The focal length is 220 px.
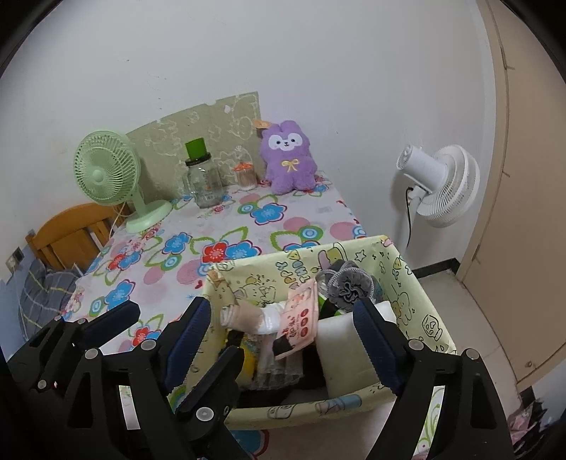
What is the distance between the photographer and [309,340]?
0.498 feet

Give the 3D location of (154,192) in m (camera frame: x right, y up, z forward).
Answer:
(-0.457, 0.182, 0.679)

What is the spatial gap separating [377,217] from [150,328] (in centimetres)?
84.5

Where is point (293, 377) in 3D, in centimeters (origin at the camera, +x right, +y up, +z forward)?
(1.0, -11.1, 15.4)

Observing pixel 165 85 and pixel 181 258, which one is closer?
pixel 181 258

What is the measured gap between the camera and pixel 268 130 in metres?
0.571

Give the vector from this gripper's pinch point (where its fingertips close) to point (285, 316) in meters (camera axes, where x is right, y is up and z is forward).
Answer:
(0.003, -0.034, 0.071)

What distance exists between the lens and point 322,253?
223mm

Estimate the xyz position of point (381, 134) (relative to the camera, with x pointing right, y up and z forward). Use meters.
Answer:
(0.343, 0.370, 0.628)

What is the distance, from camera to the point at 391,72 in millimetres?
486

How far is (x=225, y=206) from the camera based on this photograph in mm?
564

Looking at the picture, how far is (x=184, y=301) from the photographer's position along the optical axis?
0.321 meters

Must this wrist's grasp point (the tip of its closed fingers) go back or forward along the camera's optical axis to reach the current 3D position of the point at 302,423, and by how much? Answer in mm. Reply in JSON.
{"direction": "back", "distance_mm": 29}

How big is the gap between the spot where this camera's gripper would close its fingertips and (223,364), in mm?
53

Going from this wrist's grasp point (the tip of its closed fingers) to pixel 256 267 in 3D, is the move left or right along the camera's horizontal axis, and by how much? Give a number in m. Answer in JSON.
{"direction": "left", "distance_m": 0.027}

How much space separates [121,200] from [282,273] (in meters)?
0.532

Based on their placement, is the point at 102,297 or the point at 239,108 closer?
the point at 102,297

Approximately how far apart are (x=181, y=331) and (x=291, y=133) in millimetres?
592

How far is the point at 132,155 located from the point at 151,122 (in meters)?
0.215

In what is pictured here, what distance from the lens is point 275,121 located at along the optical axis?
59.1 centimetres

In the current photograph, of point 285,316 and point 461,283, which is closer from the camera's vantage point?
point 285,316

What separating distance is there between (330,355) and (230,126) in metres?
0.649

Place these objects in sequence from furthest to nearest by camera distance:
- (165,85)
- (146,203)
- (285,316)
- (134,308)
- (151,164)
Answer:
(146,203) → (151,164) → (165,85) → (285,316) → (134,308)

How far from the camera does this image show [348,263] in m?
0.223

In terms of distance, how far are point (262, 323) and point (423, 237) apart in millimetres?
1042

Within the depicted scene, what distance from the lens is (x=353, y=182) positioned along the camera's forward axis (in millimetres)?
731

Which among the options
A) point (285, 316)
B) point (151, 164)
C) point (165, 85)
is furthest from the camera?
point (151, 164)
